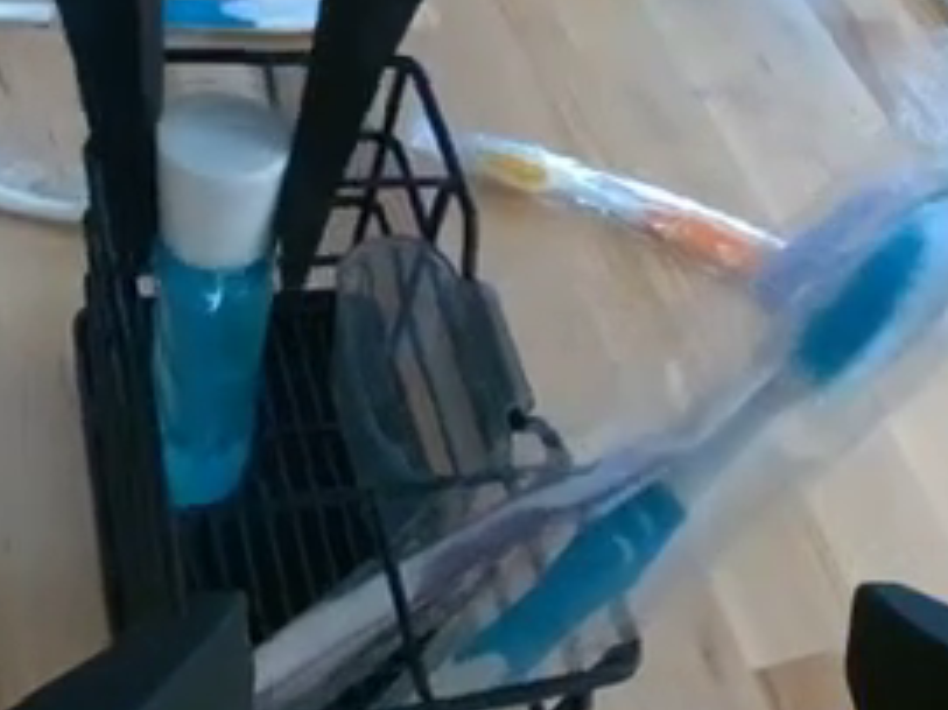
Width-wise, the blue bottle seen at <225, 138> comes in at 20 mm.
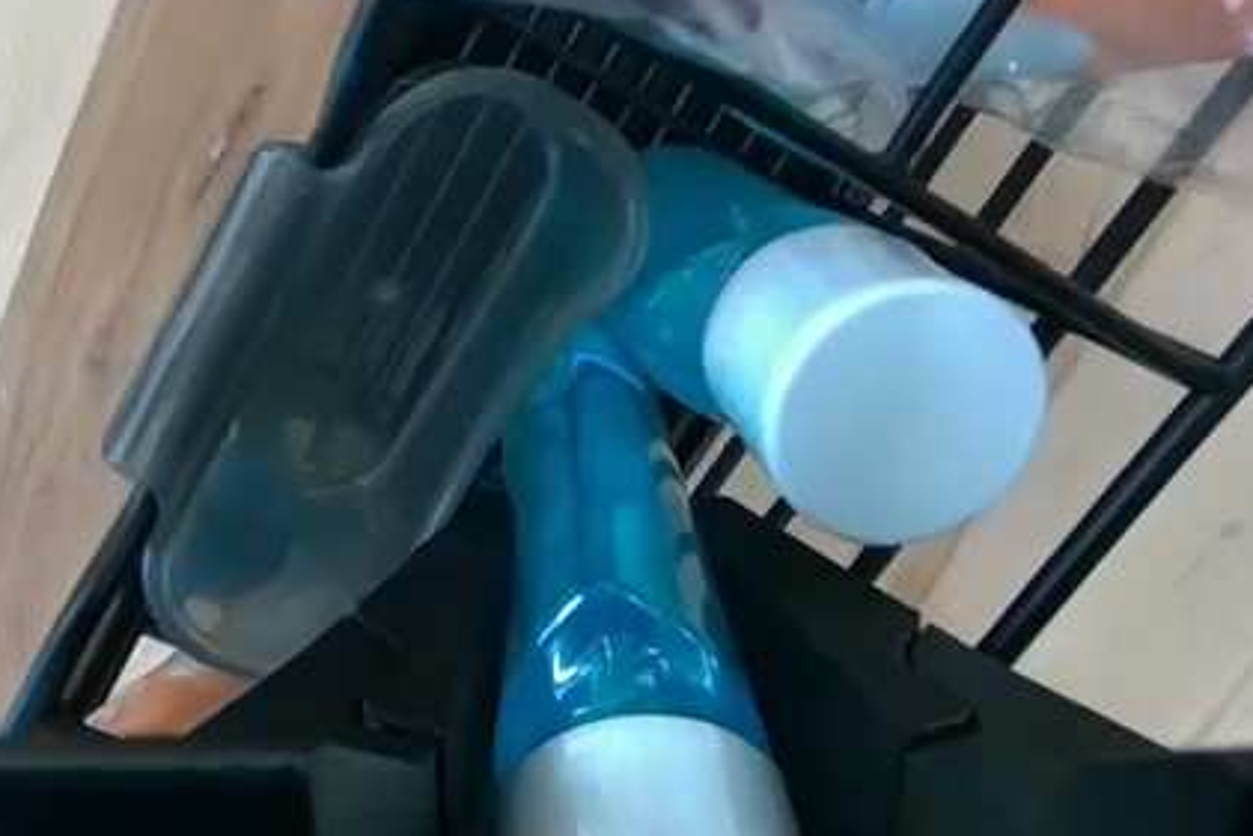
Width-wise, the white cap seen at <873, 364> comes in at 28 mm.
